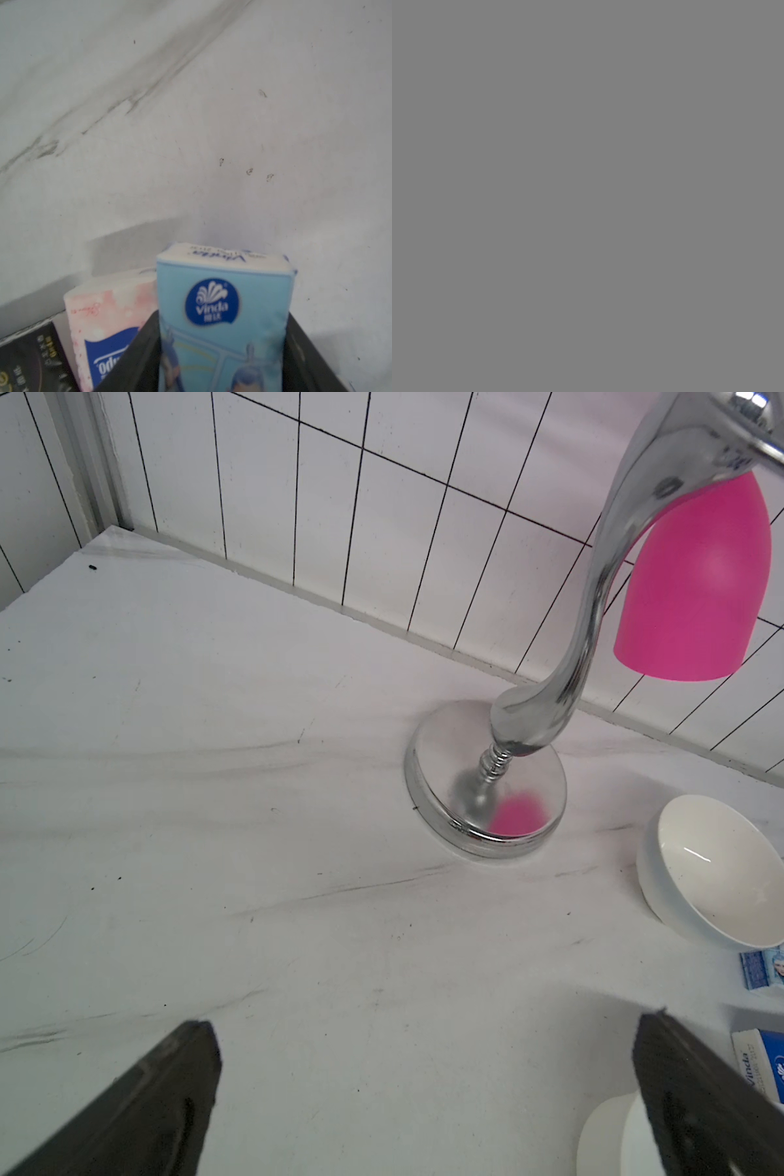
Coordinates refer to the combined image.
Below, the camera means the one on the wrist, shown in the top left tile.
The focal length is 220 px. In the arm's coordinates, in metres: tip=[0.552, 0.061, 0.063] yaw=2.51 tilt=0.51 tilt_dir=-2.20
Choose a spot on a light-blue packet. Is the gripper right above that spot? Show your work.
Light-blue packet: pixel (221, 305)
Where the gripper would land: (223, 321)
Gap right in the image ≈ 0.000 m
Gap up in the image ≈ 0.016 m
Image right, in the arm's axes = (cos(yaw), sin(yaw)) = (cos(2.51), sin(2.51)) = (-0.807, 0.590)
Image up, in the arm's axes = (-sin(yaw), cos(yaw)) = (-0.590, -0.807)
Move = gap right × image right + gap up × image up = 0.000 × (-0.807, 0.590) + 0.016 × (-0.590, -0.807) = (-0.009, -0.013) m
New position = tip + move = (0.552, 0.061) + (-0.009, -0.013) = (0.543, 0.048) m
Length of the move = √((-0.009)² + (-0.013)²) = 0.016 m
Lined up (within 0.02 m)? 0.016 < 0.02, so yes
